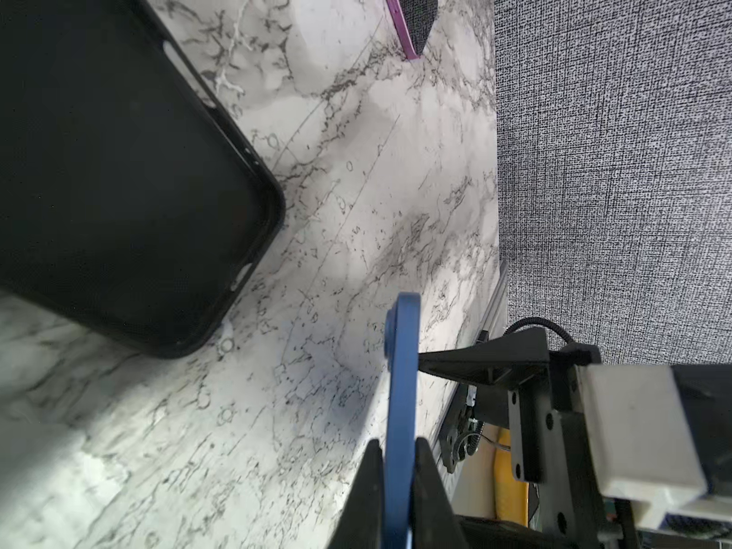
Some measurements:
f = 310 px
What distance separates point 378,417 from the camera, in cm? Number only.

22.8

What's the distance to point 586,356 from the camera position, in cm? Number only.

15.3

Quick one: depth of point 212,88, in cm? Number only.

11.7

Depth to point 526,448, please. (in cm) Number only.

17.1

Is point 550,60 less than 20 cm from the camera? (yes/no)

no

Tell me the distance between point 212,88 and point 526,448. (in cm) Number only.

22.4

